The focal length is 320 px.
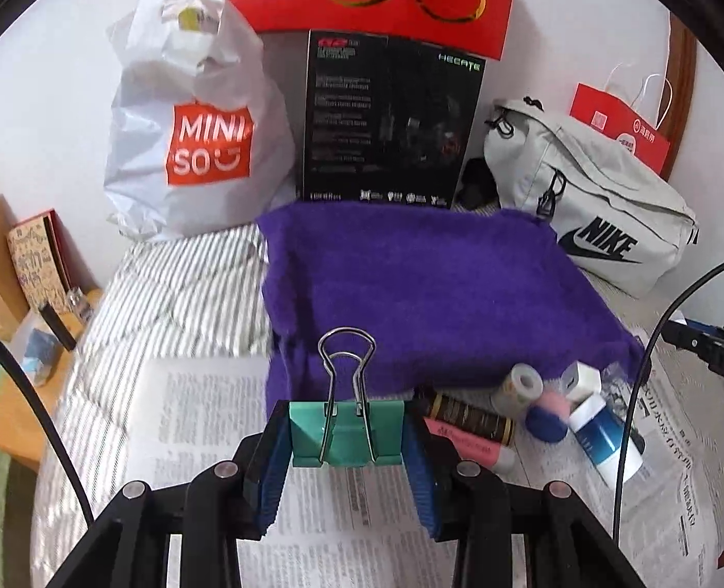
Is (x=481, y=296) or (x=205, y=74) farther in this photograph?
(x=481, y=296)

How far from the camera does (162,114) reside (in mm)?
231

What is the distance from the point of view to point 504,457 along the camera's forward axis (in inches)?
6.73

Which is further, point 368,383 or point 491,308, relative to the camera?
point 491,308

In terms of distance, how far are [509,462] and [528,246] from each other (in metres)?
0.284

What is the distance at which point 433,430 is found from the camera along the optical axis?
0.600 feet

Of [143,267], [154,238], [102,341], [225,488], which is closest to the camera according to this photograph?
[225,488]

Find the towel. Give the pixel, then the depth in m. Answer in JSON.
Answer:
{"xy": [434, 291], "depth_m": 0.293}

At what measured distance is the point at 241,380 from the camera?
0.665 feet

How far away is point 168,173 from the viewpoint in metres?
0.260

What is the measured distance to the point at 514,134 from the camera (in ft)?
1.202

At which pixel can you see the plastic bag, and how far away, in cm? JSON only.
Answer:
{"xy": [191, 126], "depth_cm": 24.0}

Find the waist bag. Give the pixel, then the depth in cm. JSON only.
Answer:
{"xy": [593, 198], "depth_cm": 32.5}

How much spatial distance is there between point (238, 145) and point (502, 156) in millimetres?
348

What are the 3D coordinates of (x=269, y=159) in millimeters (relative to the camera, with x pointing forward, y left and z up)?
(309, 97, 147)

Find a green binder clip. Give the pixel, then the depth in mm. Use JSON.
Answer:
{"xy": [347, 435], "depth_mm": 103}

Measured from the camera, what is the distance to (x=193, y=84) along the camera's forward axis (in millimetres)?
189

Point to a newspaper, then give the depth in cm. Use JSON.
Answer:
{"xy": [341, 528], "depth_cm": 14.0}

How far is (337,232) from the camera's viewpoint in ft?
1.090

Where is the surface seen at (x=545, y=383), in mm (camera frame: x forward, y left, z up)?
(230, -159, -72)

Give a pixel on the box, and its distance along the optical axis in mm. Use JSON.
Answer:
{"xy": [387, 121], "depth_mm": 339}

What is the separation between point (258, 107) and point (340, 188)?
0.559ft

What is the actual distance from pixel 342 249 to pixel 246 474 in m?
0.275
